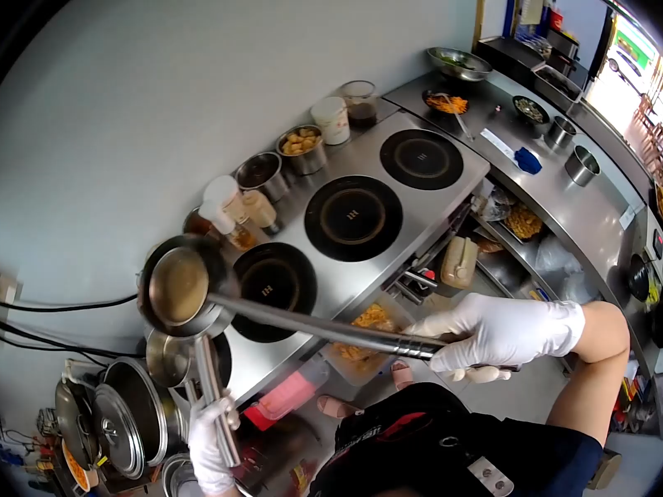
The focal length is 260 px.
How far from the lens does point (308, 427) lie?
109.2 centimetres

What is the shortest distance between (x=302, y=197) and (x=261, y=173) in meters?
0.17

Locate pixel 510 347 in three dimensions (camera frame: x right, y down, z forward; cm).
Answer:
(13.1, 7.1, 14.1)

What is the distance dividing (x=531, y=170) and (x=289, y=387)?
118.9 cm

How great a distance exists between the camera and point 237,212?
0.75 m

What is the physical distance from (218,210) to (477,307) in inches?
24.33

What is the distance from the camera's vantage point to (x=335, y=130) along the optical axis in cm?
78.5

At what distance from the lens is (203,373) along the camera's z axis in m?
0.35

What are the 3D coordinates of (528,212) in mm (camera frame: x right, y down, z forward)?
(791, -159, 791)

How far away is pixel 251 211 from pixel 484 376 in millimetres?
596

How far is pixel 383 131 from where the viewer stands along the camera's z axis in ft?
2.89

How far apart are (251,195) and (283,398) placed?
696 mm

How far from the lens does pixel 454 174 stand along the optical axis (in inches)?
28.95

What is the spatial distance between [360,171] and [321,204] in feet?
0.59

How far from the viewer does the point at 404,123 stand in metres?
0.90

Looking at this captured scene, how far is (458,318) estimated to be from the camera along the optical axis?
0.597 ft

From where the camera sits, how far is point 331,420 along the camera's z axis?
116.5 cm

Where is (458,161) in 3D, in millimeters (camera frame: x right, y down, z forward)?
(426, -300, 747)
